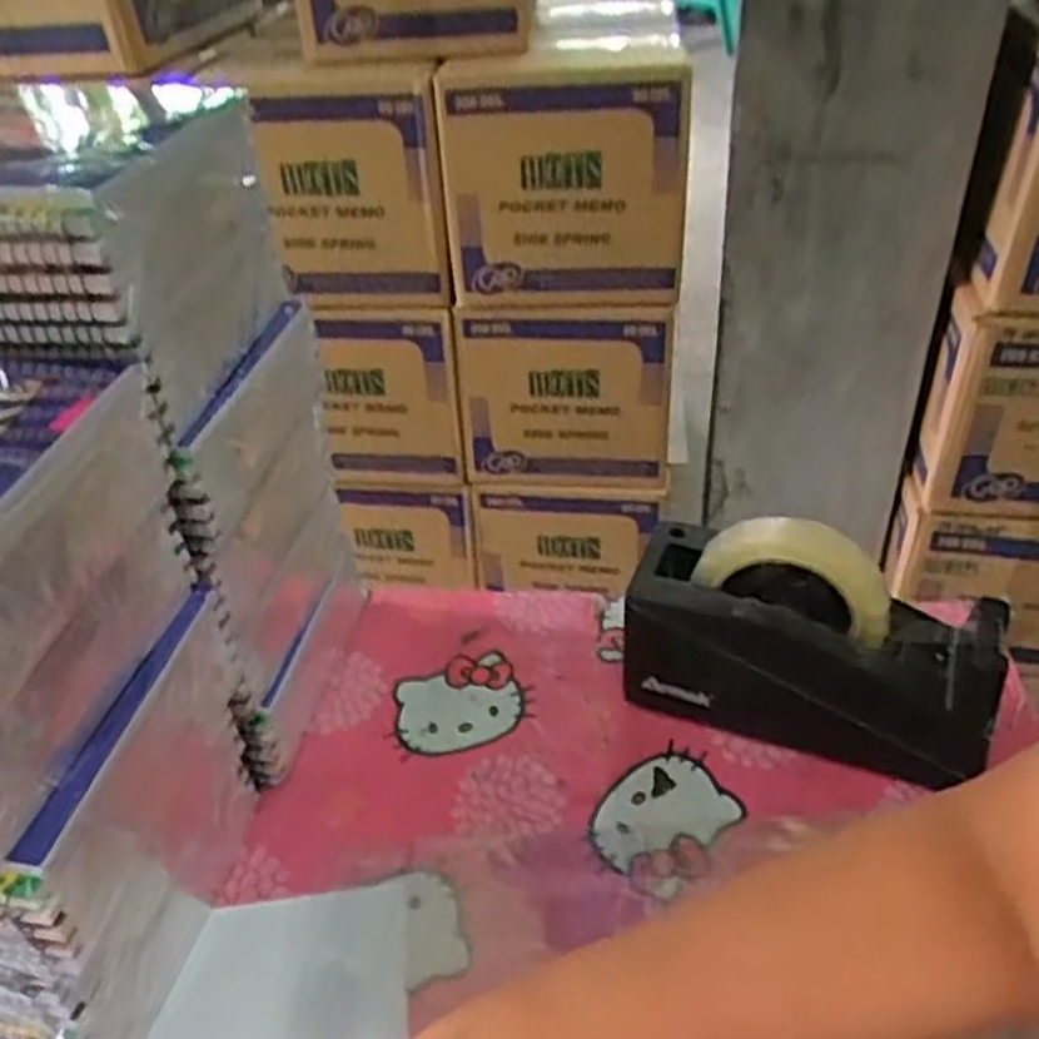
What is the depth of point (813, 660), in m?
0.497
